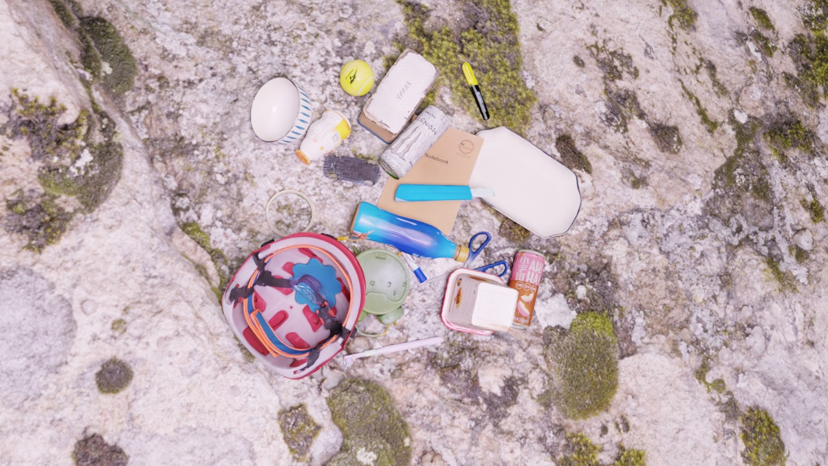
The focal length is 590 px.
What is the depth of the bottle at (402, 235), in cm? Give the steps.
Edge pixels: (353, 217), (468, 257)
Actual size ≈ 21.8 cm
Size in pixels = √((468 - 353)² + (257 - 217)²) = 122 px
Distance from the camera = focal length · actual size / size in pixels = 590 · 21.8 / 122 = 105.4 cm
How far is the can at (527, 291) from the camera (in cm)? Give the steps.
Edge pixels: (532, 250), (513, 327)
Actual size ≈ 15.2 cm
Size in pixels = √((532 - 513)² + (327 - 250)²) = 79 px
Distance from the camera = focal length · actual size / size in pixels = 590 · 15.2 / 79 = 113.5 cm
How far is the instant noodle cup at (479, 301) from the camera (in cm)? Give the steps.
Edge pixels: (443, 296), (514, 310)
Actual size ≈ 13.1 cm
Size in pixels = √((514 - 443)² + (310 - 296)²) = 72 px
Distance from the camera = focal length · actual size / size in pixels = 590 · 13.1 / 72 = 107.3 cm
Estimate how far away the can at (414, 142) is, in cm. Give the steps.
Edge pixels: (443, 112), (385, 171)
Actual size ≈ 15.5 cm
Size in pixels = √((443 - 385)² + (171 - 112)²) = 83 px
Distance from the camera = focal length · actual size / size in pixels = 590 · 15.5 / 83 = 110.2 cm
